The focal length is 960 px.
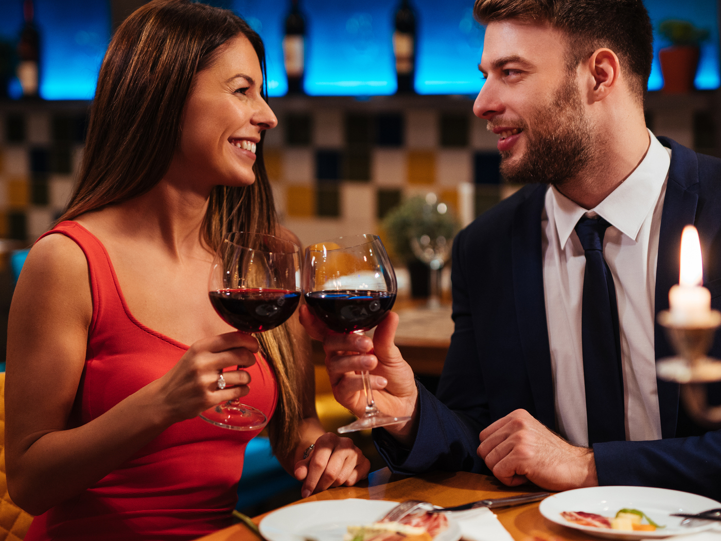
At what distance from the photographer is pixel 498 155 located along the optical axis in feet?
11.6

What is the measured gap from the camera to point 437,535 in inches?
40.2

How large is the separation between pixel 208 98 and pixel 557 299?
2.23ft

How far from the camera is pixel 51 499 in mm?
1401

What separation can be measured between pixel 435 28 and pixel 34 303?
2.50 metres

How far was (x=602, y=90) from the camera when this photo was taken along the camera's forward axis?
67.2 inches

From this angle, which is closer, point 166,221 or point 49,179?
point 166,221

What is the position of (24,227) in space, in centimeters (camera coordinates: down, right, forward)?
(-20, -159, 460)

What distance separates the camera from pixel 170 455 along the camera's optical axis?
149 cm

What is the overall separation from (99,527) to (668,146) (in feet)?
3.81

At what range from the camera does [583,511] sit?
3.66 feet

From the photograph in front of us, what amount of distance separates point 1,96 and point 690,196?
3.51 meters

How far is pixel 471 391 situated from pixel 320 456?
0.40 metres

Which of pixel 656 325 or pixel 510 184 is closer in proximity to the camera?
pixel 656 325

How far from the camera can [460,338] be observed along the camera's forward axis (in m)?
1.72

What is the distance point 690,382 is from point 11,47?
4113 mm

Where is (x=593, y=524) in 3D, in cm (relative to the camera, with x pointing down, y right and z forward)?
(28, 26, 106)

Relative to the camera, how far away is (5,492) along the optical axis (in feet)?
5.06

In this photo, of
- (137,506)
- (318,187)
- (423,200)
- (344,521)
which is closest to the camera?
(344,521)

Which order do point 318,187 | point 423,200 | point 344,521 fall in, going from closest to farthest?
point 344,521 < point 423,200 < point 318,187

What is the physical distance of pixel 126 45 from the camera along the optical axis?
1.57 metres

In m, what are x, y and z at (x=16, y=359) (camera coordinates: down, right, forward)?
(0.13, -0.50, 1.42)

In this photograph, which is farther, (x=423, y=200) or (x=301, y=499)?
(x=423, y=200)
